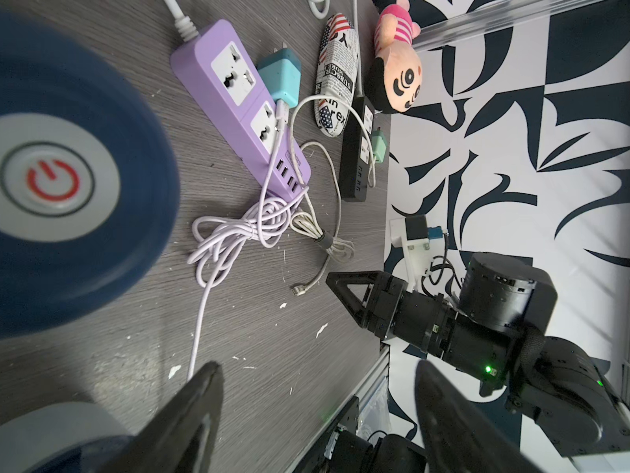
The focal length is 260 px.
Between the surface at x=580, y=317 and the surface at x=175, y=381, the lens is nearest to the surface at x=175, y=381.
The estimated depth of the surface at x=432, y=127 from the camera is 64.5 cm.
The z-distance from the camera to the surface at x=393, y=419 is 72.0 cm.
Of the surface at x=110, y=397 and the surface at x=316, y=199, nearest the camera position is the surface at x=110, y=397.
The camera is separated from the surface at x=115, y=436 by 13.3 cm.
